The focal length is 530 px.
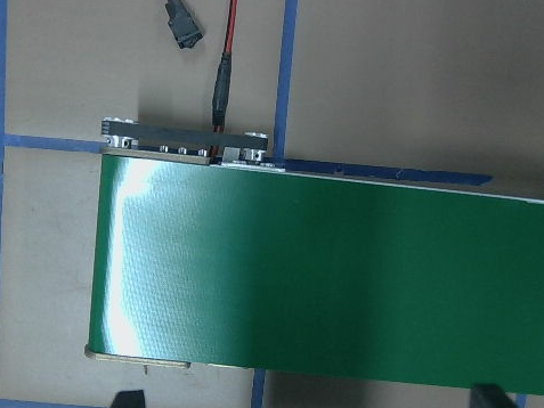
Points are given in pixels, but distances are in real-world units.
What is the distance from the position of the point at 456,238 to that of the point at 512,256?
45mm

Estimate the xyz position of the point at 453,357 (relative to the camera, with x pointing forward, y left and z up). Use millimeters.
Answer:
(400, -137, -116)

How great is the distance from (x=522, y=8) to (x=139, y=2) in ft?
1.044

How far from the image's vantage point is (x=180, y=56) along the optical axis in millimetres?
442

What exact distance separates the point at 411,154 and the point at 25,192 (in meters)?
0.333

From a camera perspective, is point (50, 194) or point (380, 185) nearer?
point (380, 185)

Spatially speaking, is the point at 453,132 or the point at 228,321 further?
the point at 453,132

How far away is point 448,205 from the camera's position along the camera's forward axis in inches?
15.31

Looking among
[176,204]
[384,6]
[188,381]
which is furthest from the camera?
[188,381]

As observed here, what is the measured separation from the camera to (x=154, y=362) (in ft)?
1.295

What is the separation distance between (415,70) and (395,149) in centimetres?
6.8

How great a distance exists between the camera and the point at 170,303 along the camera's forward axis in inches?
15.33

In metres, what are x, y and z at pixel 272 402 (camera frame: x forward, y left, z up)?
(0.478, 0.000, -0.180)

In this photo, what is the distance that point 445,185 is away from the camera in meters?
0.459

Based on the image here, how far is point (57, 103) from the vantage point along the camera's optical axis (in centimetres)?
44.3

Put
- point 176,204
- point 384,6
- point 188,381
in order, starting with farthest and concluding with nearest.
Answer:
point 188,381
point 384,6
point 176,204

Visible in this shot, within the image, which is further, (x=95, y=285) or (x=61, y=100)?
(x=61, y=100)

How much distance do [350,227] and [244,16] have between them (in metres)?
0.197

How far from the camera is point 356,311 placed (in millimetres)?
395

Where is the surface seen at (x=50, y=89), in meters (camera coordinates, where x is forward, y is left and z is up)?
(0.442, 0.186, 0.096)

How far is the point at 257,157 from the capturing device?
0.413 metres

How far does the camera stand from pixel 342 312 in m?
0.394

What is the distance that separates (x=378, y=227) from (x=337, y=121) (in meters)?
0.110
